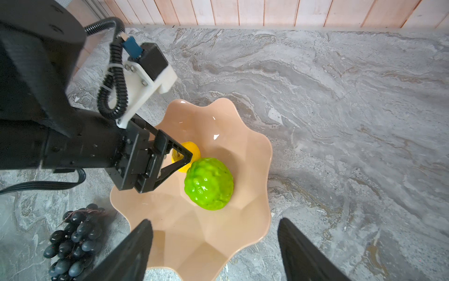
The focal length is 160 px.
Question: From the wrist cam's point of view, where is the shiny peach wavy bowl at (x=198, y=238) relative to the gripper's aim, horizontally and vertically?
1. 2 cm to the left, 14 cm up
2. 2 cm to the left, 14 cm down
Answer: 2

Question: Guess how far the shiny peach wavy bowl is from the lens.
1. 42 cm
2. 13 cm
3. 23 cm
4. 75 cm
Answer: 3

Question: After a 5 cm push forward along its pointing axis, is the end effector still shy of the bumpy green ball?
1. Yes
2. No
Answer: 1

